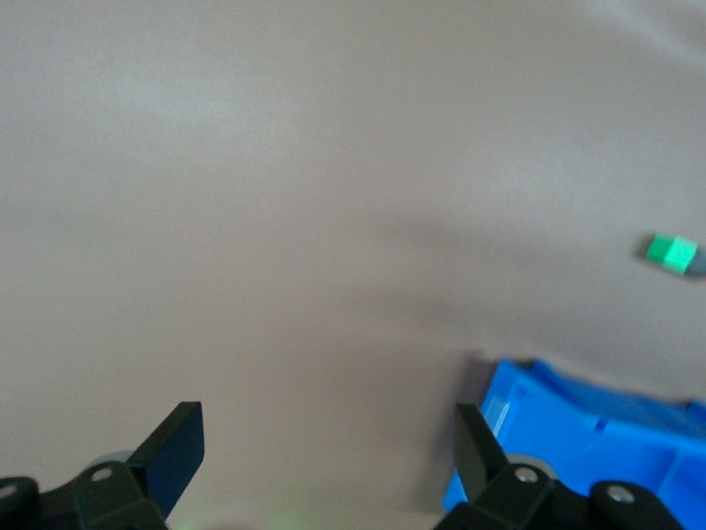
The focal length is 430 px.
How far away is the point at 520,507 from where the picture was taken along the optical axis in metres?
0.094

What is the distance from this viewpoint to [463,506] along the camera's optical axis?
0.088 meters

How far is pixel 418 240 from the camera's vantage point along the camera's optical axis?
0.555m

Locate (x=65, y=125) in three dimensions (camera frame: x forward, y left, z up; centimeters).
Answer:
(49.9, 34.3, 17.0)

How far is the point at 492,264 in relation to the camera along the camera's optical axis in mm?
568

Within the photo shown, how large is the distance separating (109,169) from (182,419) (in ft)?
1.574

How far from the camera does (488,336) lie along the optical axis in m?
0.590

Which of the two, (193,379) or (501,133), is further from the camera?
(193,379)

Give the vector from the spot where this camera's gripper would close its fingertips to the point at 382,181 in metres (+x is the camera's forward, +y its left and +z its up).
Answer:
(0.371, -0.043, 0.172)

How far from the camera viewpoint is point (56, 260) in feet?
1.755

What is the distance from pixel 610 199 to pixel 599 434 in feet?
1.188

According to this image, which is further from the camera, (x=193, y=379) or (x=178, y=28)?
(x=193, y=379)

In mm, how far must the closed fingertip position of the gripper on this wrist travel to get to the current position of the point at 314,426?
474

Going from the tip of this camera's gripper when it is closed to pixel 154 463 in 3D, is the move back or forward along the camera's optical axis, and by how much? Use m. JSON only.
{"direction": "back", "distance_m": 0.048}

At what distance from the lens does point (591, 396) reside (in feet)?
1.837

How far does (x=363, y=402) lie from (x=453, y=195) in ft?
1.013

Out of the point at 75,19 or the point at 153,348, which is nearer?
the point at 75,19

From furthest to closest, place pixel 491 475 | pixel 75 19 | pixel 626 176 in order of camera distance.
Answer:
pixel 626 176, pixel 75 19, pixel 491 475

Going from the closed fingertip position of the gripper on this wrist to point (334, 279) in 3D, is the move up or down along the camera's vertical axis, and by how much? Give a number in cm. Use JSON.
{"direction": "up", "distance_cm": 4.9}

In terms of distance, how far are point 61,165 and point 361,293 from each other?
0.398m

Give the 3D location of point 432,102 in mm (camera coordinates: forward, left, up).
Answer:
(516, -93, 203)

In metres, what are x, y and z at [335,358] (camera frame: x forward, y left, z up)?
(0.585, 0.028, -0.121)

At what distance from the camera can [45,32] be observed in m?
0.476

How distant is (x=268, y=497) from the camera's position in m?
0.633

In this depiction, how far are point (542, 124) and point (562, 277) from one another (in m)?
0.204

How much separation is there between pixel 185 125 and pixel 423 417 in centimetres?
49.9

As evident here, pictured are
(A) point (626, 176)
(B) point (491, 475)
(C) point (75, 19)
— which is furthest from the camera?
(A) point (626, 176)
